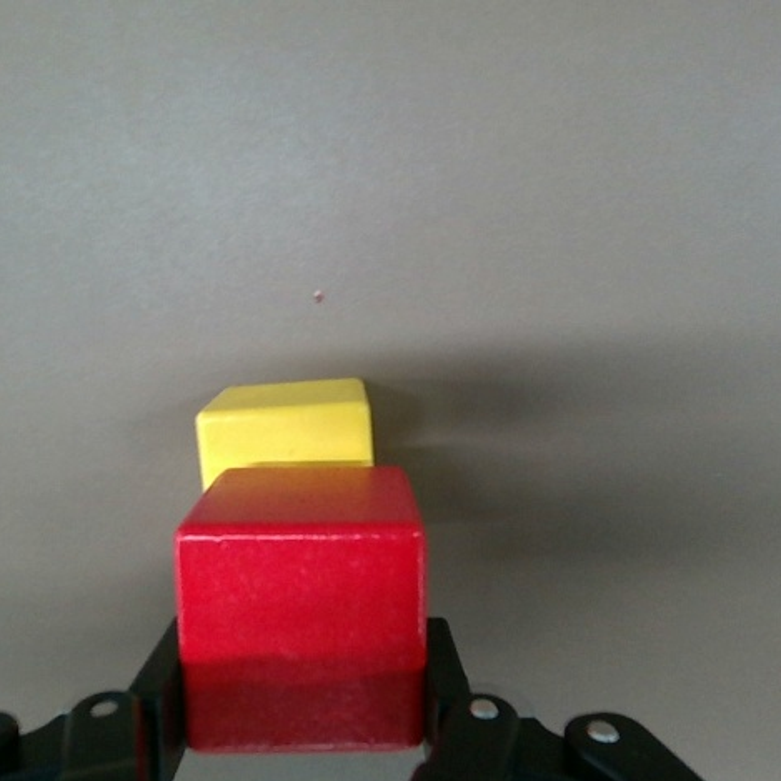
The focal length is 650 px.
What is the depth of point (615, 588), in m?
0.244
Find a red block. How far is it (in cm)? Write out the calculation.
Pixel: (298, 558)
Endpoints: (179, 608), (425, 608)
Apparent span = 425 - 179 = 246 px
Real span ≈ 5.0 cm
Depth = focal length * real span / apparent span = 650 * 5.0 / 246 = 13.2 cm
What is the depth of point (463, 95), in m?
0.207
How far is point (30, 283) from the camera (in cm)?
21.8
